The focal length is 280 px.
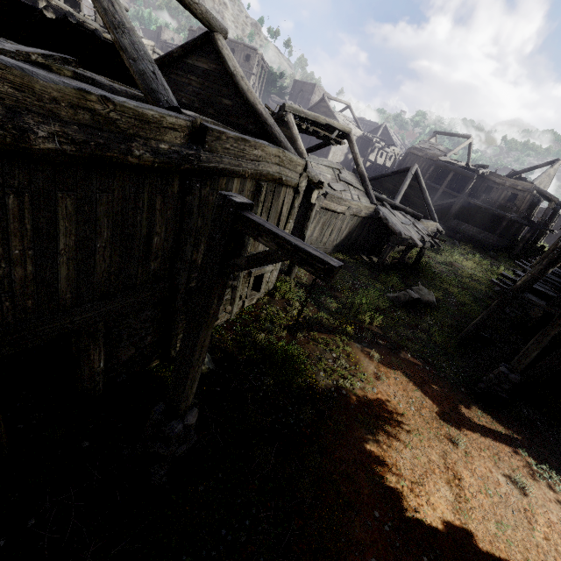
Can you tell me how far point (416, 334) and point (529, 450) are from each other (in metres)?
4.84

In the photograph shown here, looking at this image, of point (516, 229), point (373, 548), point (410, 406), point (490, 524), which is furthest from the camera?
point (516, 229)

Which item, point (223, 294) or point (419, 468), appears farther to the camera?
point (419, 468)

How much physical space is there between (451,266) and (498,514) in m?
19.1

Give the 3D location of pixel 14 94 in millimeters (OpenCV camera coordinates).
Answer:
(-2549, -1785, 2688)

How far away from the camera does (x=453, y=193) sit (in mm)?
30750

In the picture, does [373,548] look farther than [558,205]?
No

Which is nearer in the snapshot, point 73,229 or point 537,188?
point 73,229

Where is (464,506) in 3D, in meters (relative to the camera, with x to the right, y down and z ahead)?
(4.00, 4.92, 6.11)

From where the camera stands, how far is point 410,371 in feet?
31.4

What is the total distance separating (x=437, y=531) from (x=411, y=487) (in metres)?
0.77

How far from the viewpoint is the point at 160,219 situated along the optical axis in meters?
4.84

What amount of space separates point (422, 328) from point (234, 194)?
12076 millimetres

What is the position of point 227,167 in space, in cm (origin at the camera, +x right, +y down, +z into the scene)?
(-106, -224, 559)

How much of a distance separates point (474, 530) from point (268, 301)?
775 centimetres

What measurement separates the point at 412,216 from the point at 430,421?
15.1m

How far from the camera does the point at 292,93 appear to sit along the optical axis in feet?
187

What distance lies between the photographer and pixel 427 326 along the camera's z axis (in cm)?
1273

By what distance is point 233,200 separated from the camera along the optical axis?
2941mm

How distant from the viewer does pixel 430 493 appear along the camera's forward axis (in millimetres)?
6117

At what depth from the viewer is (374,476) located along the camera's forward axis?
5.93 metres

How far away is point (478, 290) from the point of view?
18906 mm

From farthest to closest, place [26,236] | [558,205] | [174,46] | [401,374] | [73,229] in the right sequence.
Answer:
[174,46]
[558,205]
[401,374]
[73,229]
[26,236]
